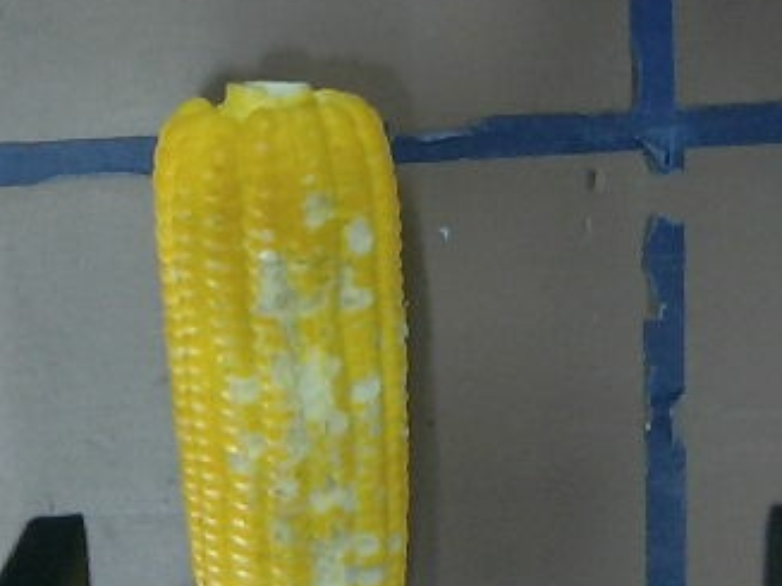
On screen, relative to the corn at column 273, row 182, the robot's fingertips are lower.
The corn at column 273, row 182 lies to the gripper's left.
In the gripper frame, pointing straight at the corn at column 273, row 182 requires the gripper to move up.
